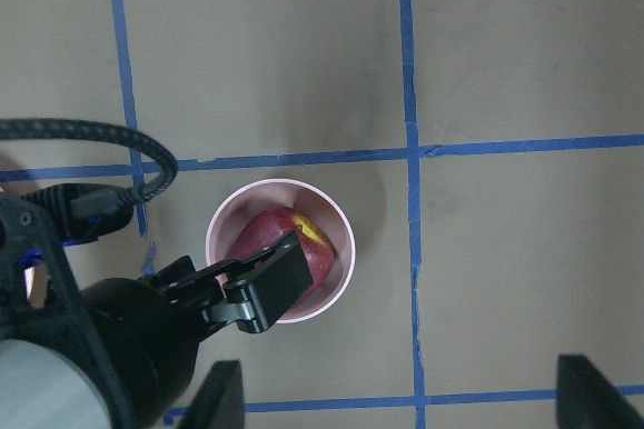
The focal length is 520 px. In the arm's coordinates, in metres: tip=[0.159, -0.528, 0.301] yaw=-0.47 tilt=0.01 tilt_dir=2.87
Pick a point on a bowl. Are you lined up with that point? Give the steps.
Bowl: pixel (265, 193)
Spot straight below the gripper: (376, 213)
Gap right in the image ≈ -0.091 m
Gap up in the image ≈ 0.023 m
Image right, in the arm's axes = (cos(yaw), sin(yaw)) = (cos(-0.47), sin(-0.47)) = (0.892, -0.453)
Image up, in the arm's axes = (-sin(yaw), cos(yaw)) = (0.453, 0.892)
Move = gap right * image right + gap up * image up = -0.091 * (0.892, -0.453) + 0.023 * (0.453, 0.892) = (-0.071, 0.062) m
New position = tip + move = (0.159, -0.528) + (-0.071, 0.062) = (0.088, -0.466) m
Length of the move = sqrt((-0.071)^2 + 0.062^2) = 0.094 m
Lined up (within 0.02 m)? 0.094 >= 0.02, so no
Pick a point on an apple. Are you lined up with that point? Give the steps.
Apple: pixel (275, 221)
Spot straight below the gripper: (376, 213)
Gap right in the image ≈ -0.083 m
Gap up in the image ≈ 0.002 m
Image right, in the arm's axes = (cos(yaw), sin(yaw)) = (cos(-0.47), sin(-0.47)) = (0.892, -0.453)
Image up, in the arm's axes = (-sin(yaw), cos(yaw)) = (0.453, 0.892)
Move = gap right * image right + gap up * image up = -0.083 * (0.892, -0.453) + 0.002 * (0.453, 0.892) = (-0.073, 0.039) m
New position = tip + move = (0.159, -0.528) + (-0.073, 0.039) = (0.086, -0.489) m
Length of the move = sqrt((-0.073)^2 + 0.039^2) = 0.083 m
Lined up (within 0.02 m)? 0.083 >= 0.02, so no
